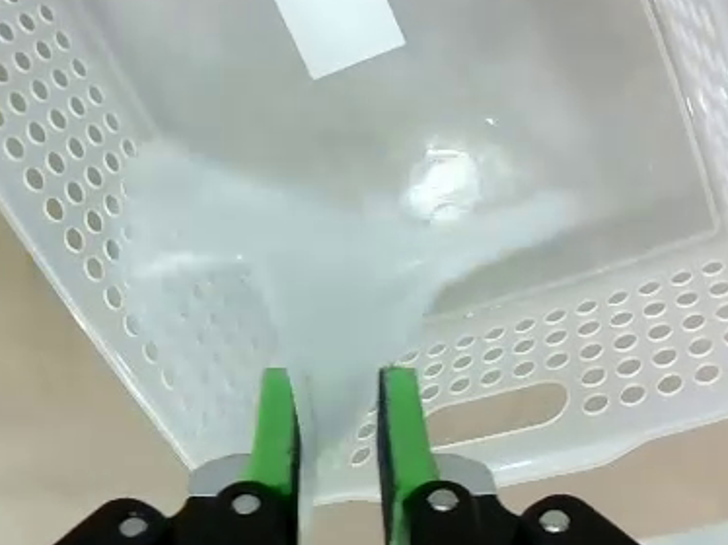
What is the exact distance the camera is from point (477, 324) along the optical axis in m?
0.278

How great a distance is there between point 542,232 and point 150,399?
0.154 meters

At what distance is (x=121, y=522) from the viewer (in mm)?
98

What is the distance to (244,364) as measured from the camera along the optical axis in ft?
0.827

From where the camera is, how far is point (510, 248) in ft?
0.866

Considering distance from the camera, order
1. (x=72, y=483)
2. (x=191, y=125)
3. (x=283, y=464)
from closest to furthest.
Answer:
(x=283, y=464)
(x=191, y=125)
(x=72, y=483)

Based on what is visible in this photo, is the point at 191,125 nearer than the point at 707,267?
No

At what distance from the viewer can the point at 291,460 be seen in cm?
12.0

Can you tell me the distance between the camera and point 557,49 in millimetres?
221

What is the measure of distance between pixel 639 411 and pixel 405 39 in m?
0.143

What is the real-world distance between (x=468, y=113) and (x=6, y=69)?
160mm

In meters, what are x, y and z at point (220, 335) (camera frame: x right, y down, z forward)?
(-0.051, 0.023, 0.251)

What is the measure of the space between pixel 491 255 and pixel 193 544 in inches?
7.51

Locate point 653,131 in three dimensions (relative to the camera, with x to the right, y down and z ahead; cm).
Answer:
(10.1, -4.8, 22.9)

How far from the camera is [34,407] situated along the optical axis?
383 mm

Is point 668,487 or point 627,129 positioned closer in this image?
point 627,129

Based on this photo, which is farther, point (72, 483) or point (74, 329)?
point (72, 483)

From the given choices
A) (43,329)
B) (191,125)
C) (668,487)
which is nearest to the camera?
(191,125)

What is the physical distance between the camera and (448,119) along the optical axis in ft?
0.796

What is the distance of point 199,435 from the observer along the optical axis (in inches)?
9.75

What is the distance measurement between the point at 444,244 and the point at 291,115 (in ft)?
0.249

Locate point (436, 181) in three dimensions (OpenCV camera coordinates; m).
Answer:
(0.027, -0.033, 0.256)

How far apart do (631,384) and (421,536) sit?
0.138 meters
